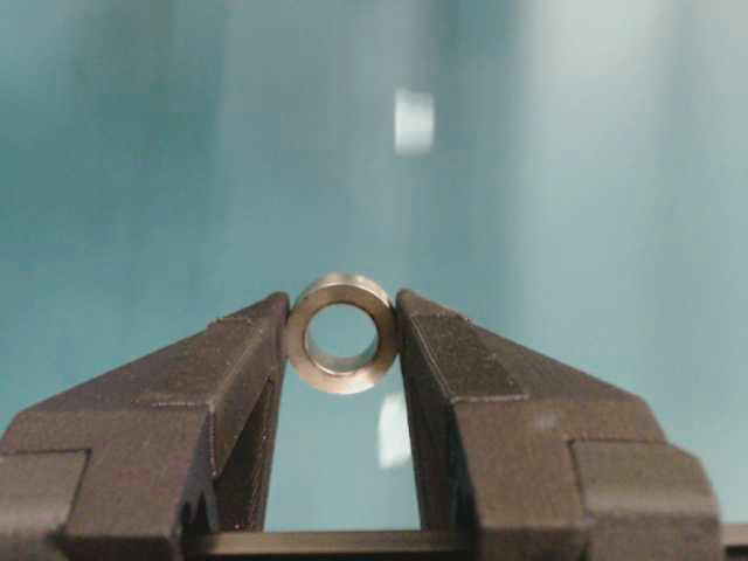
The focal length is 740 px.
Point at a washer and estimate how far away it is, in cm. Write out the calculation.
Pixel: (340, 374)
Opposite edges: (341, 274), (341, 394)
Apparent size = 394 - 274 = 120 px
Physical size ≈ 2.6 cm
Distance from the camera = focal length * physical size / apparent size = 740 * 2.6 / 120 = 16.0 cm
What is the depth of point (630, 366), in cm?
22.8
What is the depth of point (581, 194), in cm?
23.2
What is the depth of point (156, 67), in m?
0.229
